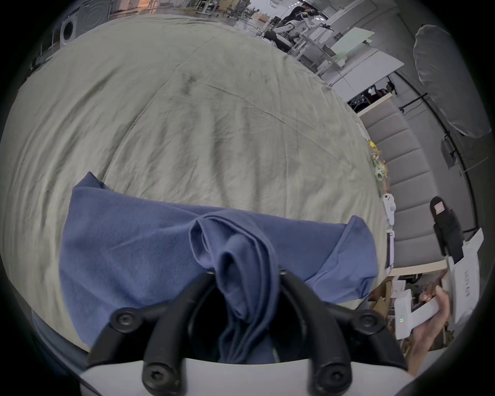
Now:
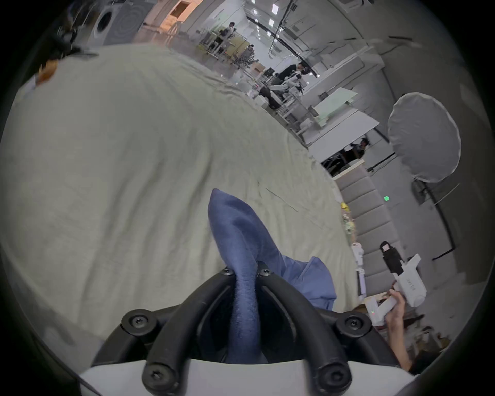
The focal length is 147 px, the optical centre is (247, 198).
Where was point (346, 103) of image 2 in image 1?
[365, 42]
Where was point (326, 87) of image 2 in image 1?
[340, 28]
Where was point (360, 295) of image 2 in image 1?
[387, 266]
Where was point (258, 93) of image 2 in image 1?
[262, 37]
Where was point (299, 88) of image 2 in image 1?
[308, 28]
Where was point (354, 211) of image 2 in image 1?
[384, 152]
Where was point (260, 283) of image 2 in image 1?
on the gripper
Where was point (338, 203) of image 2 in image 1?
[365, 140]
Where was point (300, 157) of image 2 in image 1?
[305, 76]
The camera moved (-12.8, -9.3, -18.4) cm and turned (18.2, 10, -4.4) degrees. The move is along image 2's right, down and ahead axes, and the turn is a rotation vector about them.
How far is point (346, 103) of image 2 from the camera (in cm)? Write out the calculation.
Match in image 1: (365, 42)
Lens distortion: too large to triangulate
Estimated depth ≈ 296.9 cm
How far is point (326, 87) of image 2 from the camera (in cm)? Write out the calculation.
Match in image 1: (340, 28)
Lens distortion: too large to triangulate
Estimated depth ≈ 401.5 cm
